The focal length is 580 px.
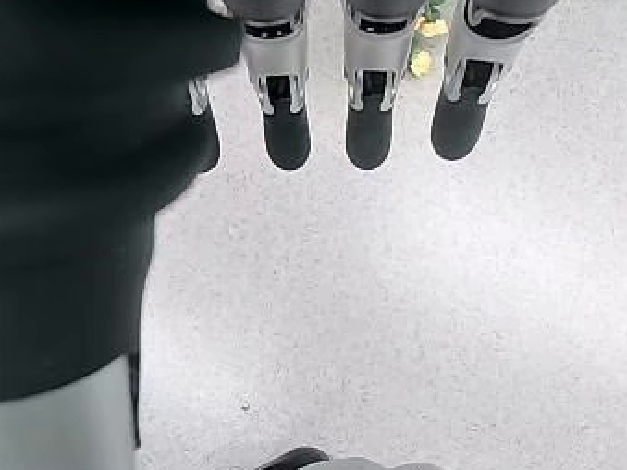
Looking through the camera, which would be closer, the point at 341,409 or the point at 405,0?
the point at 405,0

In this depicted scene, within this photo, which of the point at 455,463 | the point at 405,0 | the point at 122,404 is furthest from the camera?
the point at 455,463

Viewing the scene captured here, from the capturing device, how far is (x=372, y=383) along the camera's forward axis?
20.09 inches

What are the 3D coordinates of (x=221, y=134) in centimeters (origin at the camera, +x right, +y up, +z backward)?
(-9.0, 9.6, -57.8)

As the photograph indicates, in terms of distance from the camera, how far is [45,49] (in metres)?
0.048

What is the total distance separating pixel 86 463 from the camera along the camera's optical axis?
0.068 meters

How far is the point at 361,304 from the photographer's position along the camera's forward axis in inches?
20.85

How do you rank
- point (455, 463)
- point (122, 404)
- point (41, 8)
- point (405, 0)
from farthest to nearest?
point (455, 463), point (405, 0), point (122, 404), point (41, 8)

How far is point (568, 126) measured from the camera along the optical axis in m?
0.567

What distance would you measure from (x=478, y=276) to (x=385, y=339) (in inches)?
3.99

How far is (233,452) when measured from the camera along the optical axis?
499mm

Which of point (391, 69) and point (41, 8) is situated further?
point (391, 69)

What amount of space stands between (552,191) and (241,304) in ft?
0.993

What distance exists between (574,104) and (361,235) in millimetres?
232

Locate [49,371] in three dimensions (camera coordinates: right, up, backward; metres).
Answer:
(-0.029, -0.015, -0.061)

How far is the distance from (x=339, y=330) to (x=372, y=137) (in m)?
0.341

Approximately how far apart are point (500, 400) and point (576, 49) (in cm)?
33.8

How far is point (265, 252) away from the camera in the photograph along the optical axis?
546 mm

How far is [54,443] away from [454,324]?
48.7 cm

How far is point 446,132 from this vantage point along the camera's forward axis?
7.35 inches

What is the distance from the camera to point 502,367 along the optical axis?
0.511 metres

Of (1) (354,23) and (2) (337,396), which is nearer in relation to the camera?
(1) (354,23)

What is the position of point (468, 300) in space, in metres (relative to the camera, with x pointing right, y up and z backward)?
(0.140, -0.060, -0.528)
